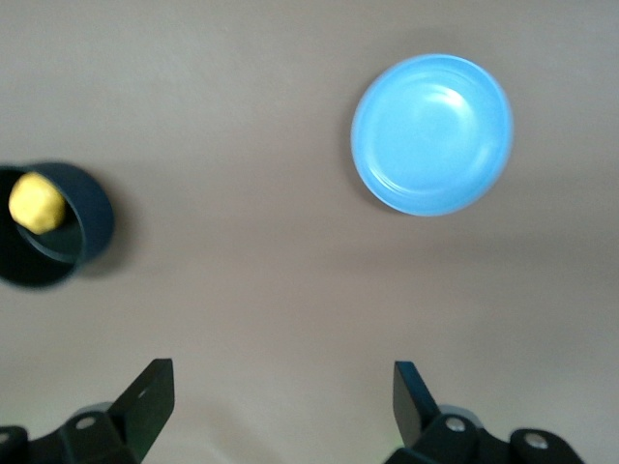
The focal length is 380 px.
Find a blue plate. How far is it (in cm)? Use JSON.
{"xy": [430, 137], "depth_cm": 49.5}
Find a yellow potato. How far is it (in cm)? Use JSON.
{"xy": [37, 207], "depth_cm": 49.6}
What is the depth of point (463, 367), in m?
0.589
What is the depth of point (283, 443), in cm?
65.1
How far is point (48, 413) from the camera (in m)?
0.668
